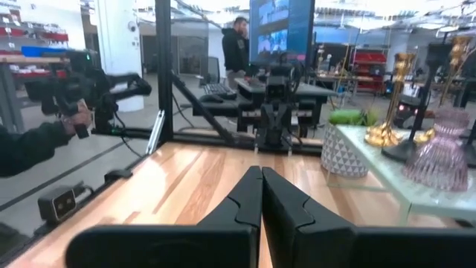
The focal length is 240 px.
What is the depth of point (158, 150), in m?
0.75
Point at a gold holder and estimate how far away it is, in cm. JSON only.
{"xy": [382, 137], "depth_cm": 42.7}
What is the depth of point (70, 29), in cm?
363.0
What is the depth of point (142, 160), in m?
0.67
